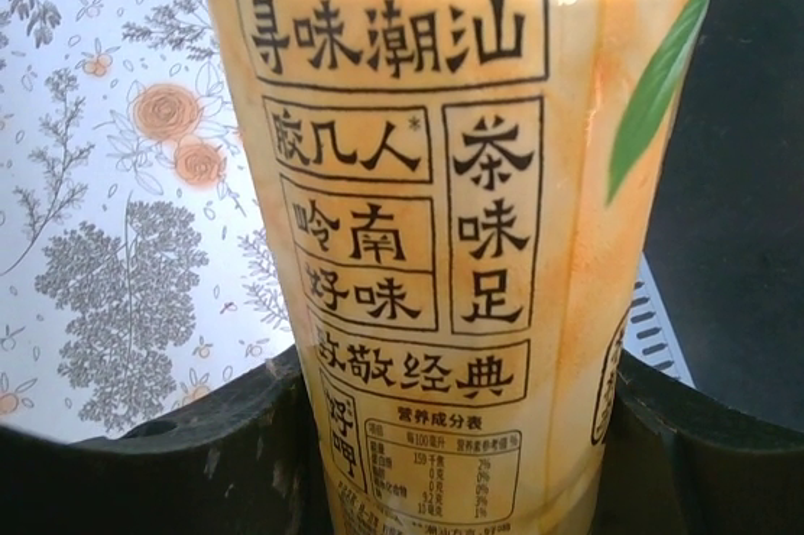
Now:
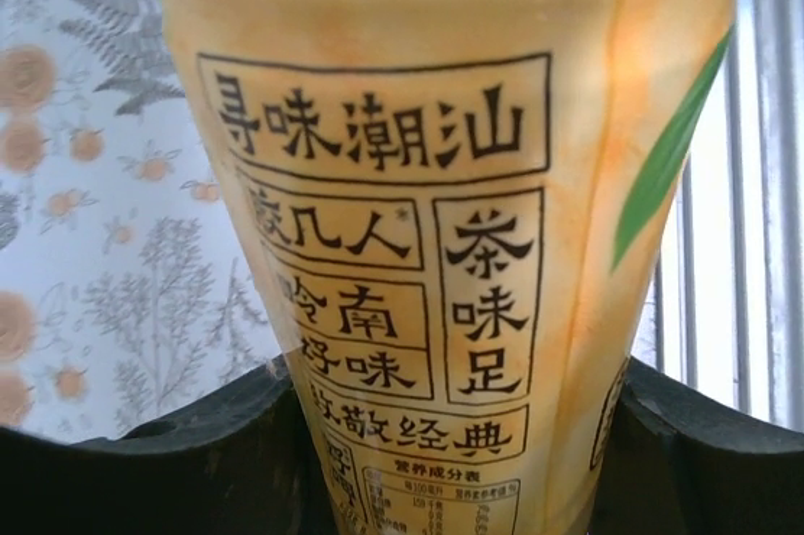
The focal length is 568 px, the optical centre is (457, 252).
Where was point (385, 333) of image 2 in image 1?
moved
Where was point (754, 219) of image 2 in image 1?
hidden
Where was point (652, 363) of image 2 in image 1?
hidden
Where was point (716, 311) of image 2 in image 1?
hidden
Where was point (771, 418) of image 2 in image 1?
hidden
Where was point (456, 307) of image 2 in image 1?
moved
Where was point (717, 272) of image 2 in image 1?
hidden
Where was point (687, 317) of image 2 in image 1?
hidden
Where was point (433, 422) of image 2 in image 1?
moved
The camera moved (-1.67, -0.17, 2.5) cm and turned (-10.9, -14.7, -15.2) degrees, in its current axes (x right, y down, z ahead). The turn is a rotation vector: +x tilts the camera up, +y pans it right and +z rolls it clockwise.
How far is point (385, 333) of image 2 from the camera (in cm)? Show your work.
Match in image 1: it moved, so can't triangulate
Depth by eye ~ 6.5 cm
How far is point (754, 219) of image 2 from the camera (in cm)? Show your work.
Match in image 1: hidden, so can't triangulate
Depth by eye ~ 32.2 cm
